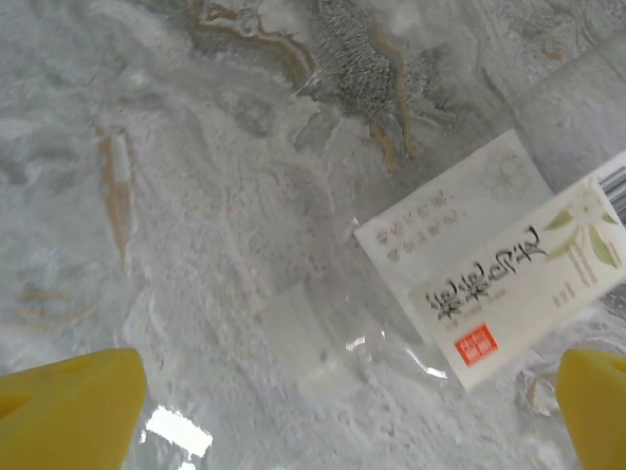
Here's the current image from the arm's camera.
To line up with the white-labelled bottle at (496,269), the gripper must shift right.
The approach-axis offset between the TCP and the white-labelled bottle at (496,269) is 35 mm.
